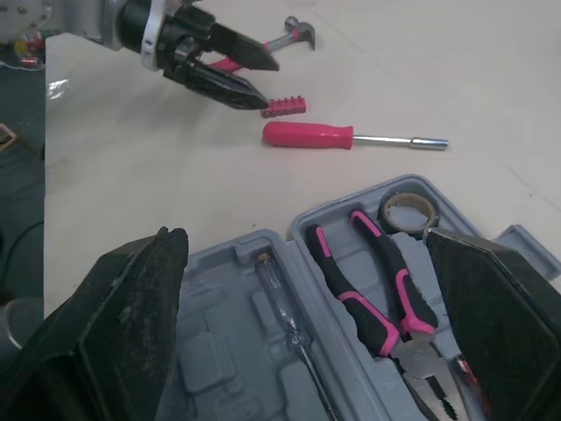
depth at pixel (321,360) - 198 millimeters
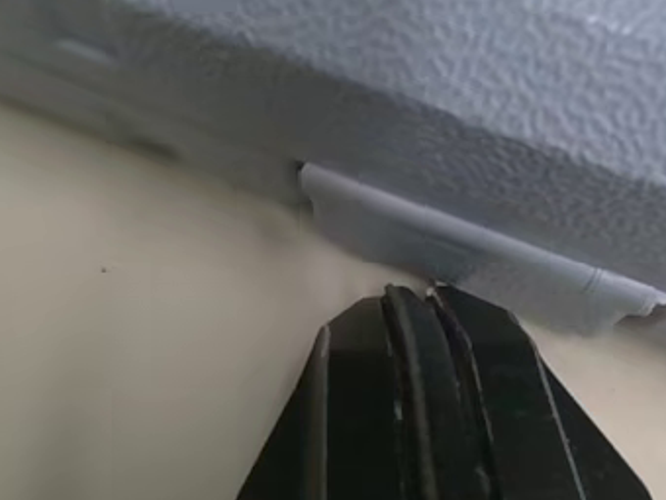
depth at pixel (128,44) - 66 millimeters
